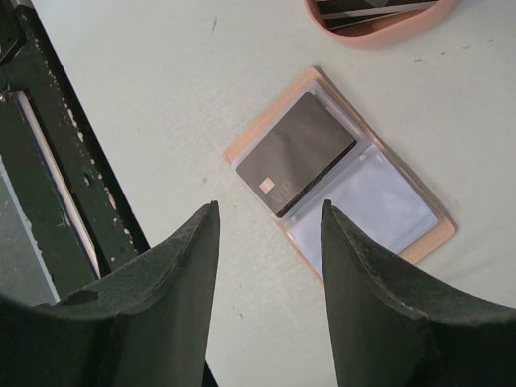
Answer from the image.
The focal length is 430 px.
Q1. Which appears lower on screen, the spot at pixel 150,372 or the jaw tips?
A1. the spot at pixel 150,372

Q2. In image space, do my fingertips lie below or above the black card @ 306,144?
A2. below

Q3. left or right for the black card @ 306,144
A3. right

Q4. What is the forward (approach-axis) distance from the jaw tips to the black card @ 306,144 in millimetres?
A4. 132

